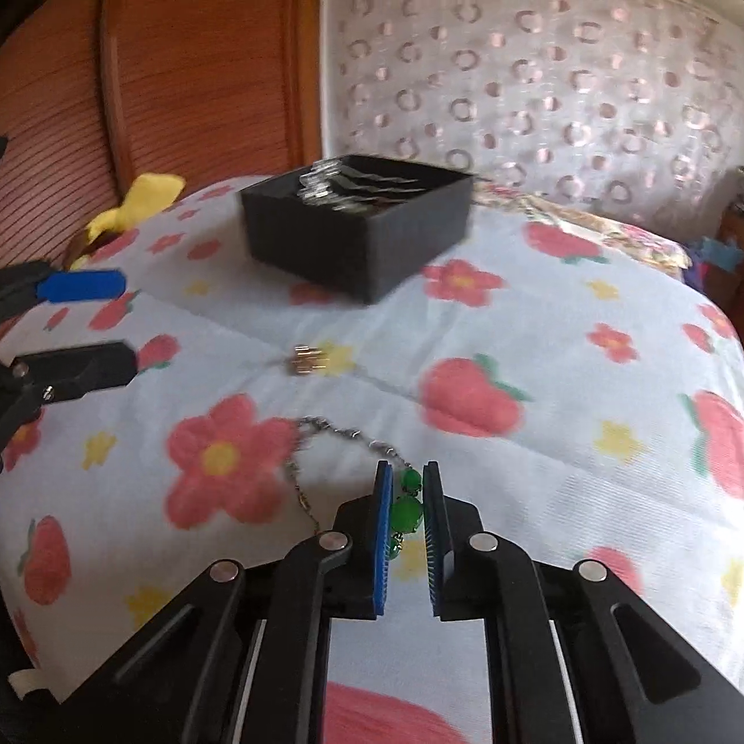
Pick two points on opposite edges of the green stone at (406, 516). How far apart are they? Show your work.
True span ~ 1.3 cm
Endpoints: (406, 495), (406, 533)
Apparent span = 533 - 495 = 38 px
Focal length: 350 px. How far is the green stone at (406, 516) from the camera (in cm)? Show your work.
Depth = focal length * true span / apparent span = 350 * 1.3 / 38 = 12.0 cm
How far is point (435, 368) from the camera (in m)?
0.173
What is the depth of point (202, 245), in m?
0.267
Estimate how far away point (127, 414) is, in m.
0.145
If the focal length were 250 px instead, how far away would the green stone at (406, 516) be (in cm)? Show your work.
Depth = focal length * true span / apparent span = 250 * 1.3 / 38 = 8.6 cm
